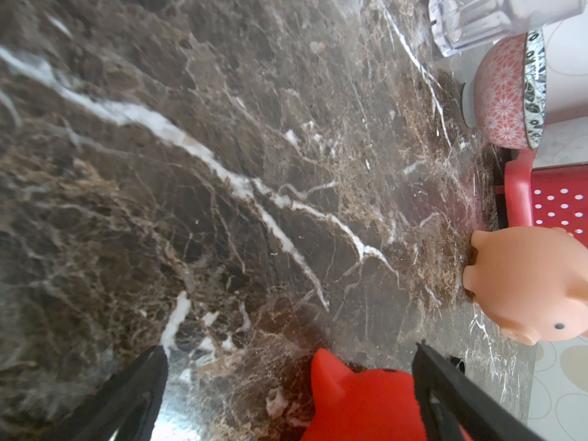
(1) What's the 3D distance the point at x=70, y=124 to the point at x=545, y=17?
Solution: Approx. 31.5 cm
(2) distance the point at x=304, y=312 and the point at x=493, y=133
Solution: Approx. 26.5 cm
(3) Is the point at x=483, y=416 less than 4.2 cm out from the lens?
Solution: No
